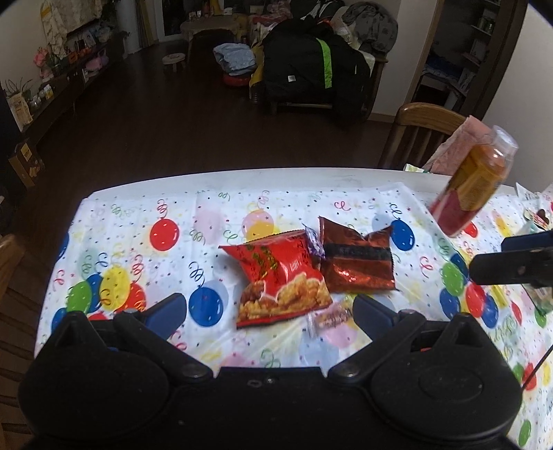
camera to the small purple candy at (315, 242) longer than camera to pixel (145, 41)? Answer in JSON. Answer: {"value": false}
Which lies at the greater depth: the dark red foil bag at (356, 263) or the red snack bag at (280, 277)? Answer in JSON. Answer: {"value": "dark red foil bag"}
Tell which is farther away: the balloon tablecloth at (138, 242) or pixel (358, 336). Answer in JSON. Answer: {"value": "balloon tablecloth at (138, 242)"}
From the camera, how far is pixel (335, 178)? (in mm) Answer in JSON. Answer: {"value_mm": 390}
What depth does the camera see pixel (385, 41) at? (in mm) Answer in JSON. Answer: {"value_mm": 1282}
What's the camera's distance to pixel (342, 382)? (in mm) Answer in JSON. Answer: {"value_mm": 55}
